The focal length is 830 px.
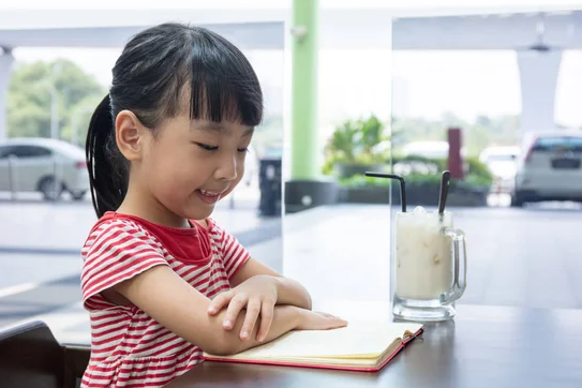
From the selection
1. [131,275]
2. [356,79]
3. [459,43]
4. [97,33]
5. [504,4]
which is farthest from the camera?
[356,79]

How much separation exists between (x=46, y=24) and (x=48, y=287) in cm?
381

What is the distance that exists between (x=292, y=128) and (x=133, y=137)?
597 centimetres

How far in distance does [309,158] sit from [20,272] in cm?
264

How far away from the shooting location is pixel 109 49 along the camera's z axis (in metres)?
6.07

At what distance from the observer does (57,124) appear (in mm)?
6592

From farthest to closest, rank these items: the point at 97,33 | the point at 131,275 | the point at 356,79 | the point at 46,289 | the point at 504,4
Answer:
the point at 356,79
the point at 504,4
the point at 97,33
the point at 46,289
the point at 131,275

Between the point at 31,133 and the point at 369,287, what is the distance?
10.9 feet

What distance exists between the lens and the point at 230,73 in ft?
3.39

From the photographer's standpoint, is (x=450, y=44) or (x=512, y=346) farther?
(x=450, y=44)

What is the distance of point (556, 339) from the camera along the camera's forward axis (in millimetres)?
1075

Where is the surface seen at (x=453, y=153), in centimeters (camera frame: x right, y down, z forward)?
(77, -19, 396)

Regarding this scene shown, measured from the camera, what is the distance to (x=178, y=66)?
3.37 ft

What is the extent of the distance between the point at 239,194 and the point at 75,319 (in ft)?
8.88

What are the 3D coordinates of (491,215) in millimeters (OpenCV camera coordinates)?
(1014, 111, 4217)

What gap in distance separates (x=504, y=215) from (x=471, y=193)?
31cm

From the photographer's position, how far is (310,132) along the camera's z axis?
692 cm

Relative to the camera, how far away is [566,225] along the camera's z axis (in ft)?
13.5

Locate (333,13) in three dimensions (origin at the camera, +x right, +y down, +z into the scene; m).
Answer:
(0.46, -1.95, 9.00)

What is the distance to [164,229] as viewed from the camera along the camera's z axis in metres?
1.07

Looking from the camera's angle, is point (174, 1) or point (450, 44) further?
point (174, 1)

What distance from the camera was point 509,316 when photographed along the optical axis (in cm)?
123

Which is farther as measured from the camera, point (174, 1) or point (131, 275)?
point (174, 1)
